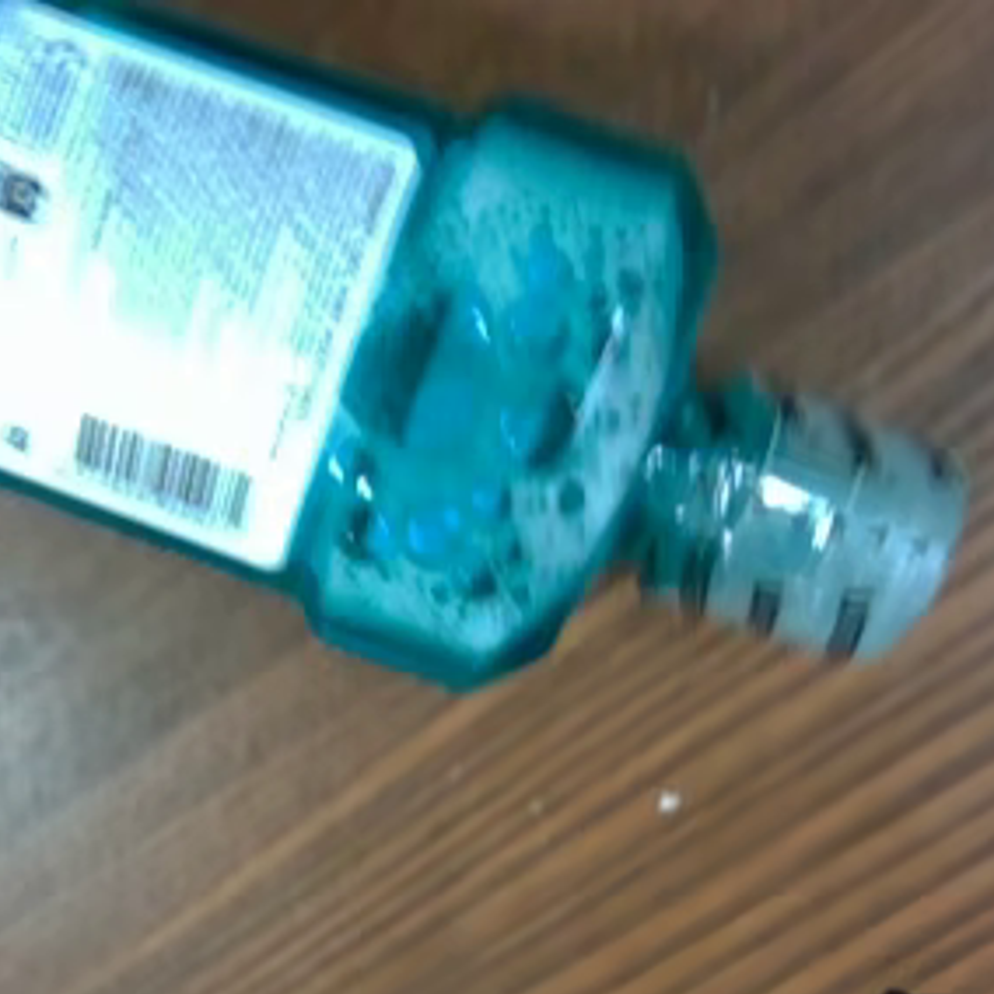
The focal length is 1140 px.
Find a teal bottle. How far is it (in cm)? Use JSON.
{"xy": [278, 313], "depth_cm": 13.9}
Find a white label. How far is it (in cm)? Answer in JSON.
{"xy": [169, 204], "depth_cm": 13.7}
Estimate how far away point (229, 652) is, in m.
0.194
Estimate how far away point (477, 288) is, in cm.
13.5
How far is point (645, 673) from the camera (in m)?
0.184
